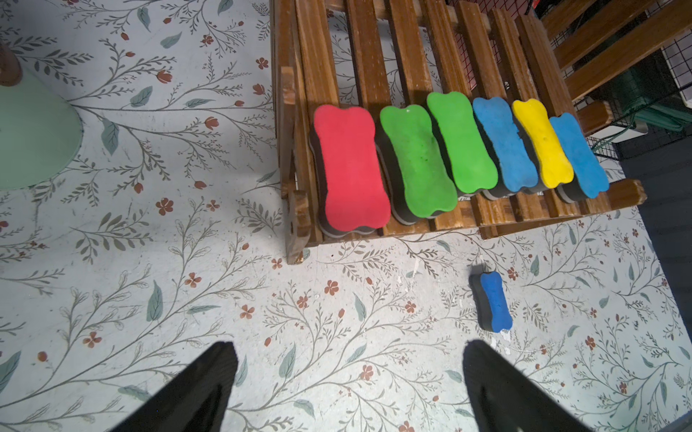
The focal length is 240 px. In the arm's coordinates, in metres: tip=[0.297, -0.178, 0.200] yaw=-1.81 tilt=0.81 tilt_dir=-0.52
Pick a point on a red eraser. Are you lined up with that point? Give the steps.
Red eraser: at (356, 203)
Spot straight below the gripper: (299, 317)
Gap right in the image ≈ 0.010 m
Gap up in the image ≈ 0.064 m
Image right, in the arm's axes = (cos(yaw), sin(yaw)) = (cos(-1.81), sin(-1.81)) = (-0.237, -0.972)
Image up, in the arm's axes = (-sin(yaw), cos(yaw)) = (0.972, -0.237)
Move = gap right · image right + gap up · image up = 0.010 · (-0.237, -0.972) + 0.064 · (0.972, -0.237) = (0.060, -0.025) m
Goal = tip + move = (0.297, -0.178) + (0.060, -0.025) = (0.357, -0.203) m
Distance to move = √(0.060² + (-0.025)²) = 0.065 m
Lined up (within 0.02 m)? 0.065 ≥ 0.02, so no
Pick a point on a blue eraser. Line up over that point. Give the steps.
Blue eraser: at (491, 110)
Spot straight below the gripper: (299, 317)
Gap right in the image ≈ 0.116 m
Gap up in the image ≈ 0.141 m
Image right, in the arm's axes = (cos(yaw), sin(yaw)) = (cos(-1.81), sin(-1.81)) = (-0.237, -0.972)
Image up, in the arm's axes = (-sin(yaw), cos(yaw)) = (0.972, -0.237)
Move = gap right · image right + gap up · image up = 0.116 · (-0.237, -0.972) + 0.141 · (0.972, -0.237) = (0.110, -0.146) m
Goal = tip + move = (0.297, -0.178) + (0.110, -0.146) = (0.407, -0.324) m
Distance to move = √(0.110² + (-0.146)²) = 0.183 m
Lined up before the move (within 0.02 m)? 0.183 ≥ 0.02, so no
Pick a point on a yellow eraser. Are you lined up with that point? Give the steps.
Yellow eraser: at (556, 171)
Spot straight below the gripper: (299, 317)
Gap right in the image ≈ 0.169 m
Gap up in the image ≈ 0.103 m
Image right, in the arm's axes = (cos(yaw), sin(yaw)) = (cos(-1.81), sin(-1.81)) = (-0.237, -0.972)
Image up, in the arm's axes = (-sin(yaw), cos(yaw)) = (0.972, -0.237)
Move = gap right · image right + gap up · image up = 0.169 · (-0.237, -0.972) + 0.103 · (0.972, -0.237) = (0.060, -0.189) m
Goal = tip + move = (0.297, -0.178) + (0.060, -0.189) = (0.357, -0.367) m
Distance to move = √(0.060² + (-0.189)²) = 0.198 m
Lined up (within 0.02 m)? 0.198 ≥ 0.02, so no
